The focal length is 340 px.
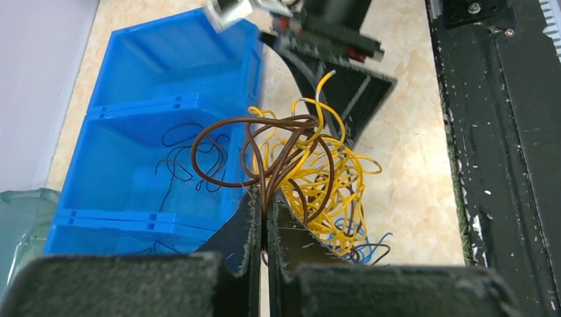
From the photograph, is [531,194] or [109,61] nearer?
[531,194]

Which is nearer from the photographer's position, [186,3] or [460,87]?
[460,87]

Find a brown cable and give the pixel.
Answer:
(241,132)

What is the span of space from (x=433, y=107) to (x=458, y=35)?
103 mm

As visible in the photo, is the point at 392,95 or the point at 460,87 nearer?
the point at 460,87

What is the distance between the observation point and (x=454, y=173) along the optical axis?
1.297 feet

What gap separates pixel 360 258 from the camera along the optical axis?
0.39m

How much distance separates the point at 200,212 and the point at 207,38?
26.6 cm

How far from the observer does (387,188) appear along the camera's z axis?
1.346ft

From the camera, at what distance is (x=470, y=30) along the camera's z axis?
43.3cm

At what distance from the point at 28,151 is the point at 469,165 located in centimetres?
76.5

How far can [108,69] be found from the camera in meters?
0.52

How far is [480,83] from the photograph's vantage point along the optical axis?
1.338 ft

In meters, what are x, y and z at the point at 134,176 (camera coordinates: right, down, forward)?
(-0.244, 0.030, 0.558)

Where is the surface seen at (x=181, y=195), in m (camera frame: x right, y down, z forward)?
(-0.150, 0.055, 0.512)

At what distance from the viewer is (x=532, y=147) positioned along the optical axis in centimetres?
36.3

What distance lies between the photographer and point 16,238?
58.2cm

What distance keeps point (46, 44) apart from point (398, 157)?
74.8cm
